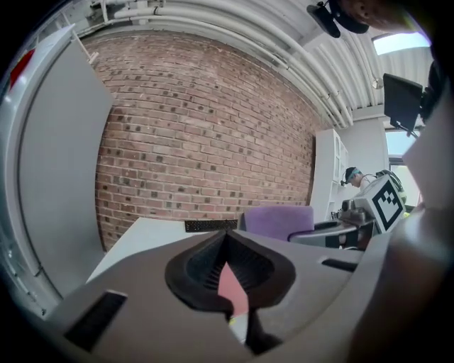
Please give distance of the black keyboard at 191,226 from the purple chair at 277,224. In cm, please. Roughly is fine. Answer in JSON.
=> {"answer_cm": 59}
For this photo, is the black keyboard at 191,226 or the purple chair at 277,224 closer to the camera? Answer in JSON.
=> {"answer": "purple chair"}
